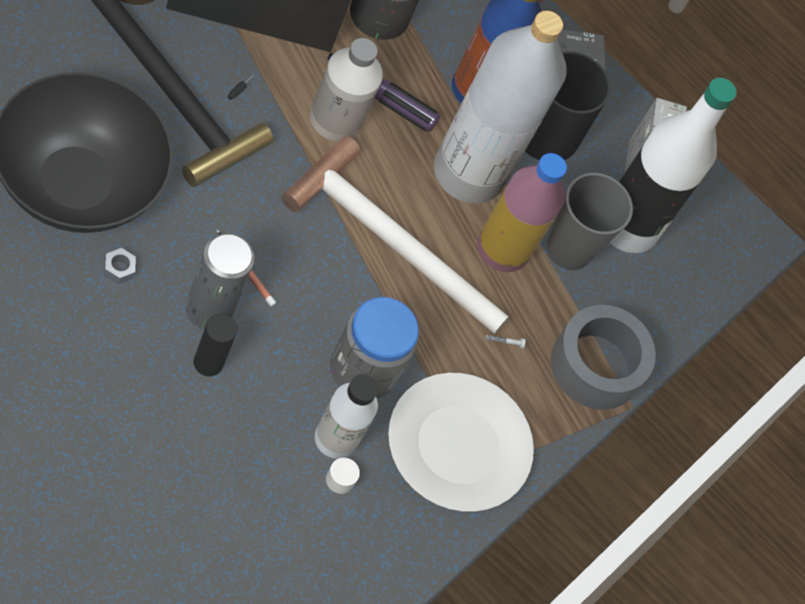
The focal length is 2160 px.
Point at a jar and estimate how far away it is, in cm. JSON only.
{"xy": [376, 344], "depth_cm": 227.2}
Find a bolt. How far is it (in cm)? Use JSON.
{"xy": [507, 340], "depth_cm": 243.0}
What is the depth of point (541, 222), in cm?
237.7
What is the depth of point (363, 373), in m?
2.30
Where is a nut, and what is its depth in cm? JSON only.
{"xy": [122, 258], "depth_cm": 236.1}
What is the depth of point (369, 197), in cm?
248.0
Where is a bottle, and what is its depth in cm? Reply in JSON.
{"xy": [347, 90], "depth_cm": 241.3}
